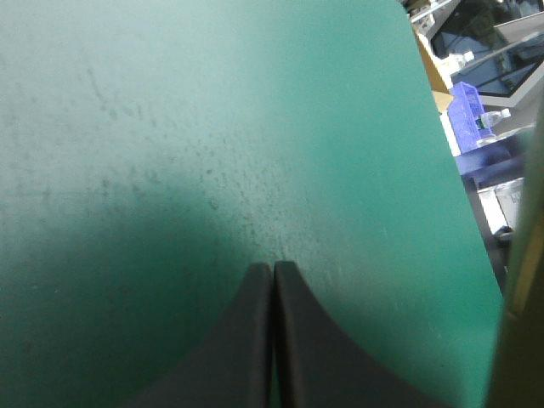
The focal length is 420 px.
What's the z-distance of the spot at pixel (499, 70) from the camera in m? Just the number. 2.785
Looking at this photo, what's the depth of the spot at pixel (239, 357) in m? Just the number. 0.072
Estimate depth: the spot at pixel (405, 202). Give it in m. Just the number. 0.551
